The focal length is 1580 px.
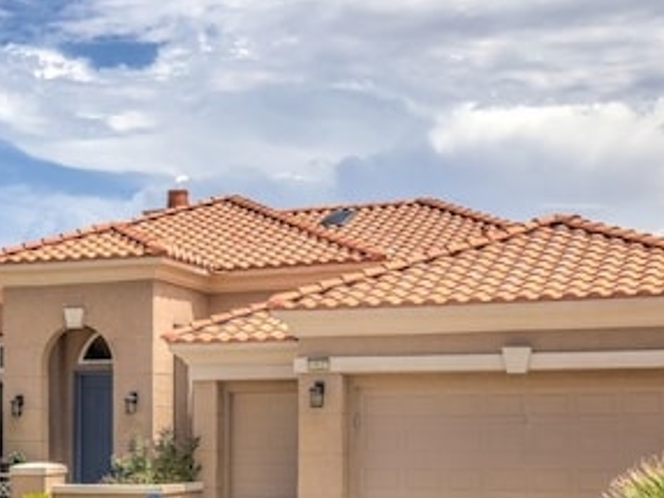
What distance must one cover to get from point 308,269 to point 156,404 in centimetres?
389

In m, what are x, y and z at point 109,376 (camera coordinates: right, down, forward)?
(-4.10, 2.36, 28.96)

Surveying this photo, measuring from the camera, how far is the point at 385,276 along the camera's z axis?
2458 centimetres

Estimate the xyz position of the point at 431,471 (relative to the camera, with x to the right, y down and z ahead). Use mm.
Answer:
(1460, 3276, 23428)

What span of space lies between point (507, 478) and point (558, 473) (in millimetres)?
727

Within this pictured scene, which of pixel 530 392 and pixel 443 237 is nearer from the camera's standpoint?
pixel 530 392

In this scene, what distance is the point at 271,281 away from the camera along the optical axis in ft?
96.0

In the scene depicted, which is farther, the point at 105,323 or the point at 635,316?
the point at 105,323

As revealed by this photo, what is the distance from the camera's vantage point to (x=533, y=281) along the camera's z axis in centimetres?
2333

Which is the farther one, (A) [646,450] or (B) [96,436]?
(B) [96,436]

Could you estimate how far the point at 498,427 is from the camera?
2301 cm

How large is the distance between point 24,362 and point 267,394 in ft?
17.6

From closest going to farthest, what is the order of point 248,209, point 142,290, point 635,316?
point 635,316 → point 142,290 → point 248,209

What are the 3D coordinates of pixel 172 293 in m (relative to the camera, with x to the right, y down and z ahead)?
(-2.89, 0.80, 28.48)

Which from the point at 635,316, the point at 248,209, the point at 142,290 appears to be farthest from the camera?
the point at 248,209

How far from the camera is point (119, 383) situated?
90.6ft

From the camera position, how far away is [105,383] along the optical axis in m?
29.0

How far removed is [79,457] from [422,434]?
28.0 ft

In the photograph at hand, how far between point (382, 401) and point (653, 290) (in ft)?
14.3

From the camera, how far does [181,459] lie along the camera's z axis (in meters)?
25.9

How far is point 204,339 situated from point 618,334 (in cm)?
676

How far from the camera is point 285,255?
97.3 ft

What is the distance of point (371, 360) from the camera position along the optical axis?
23434 millimetres
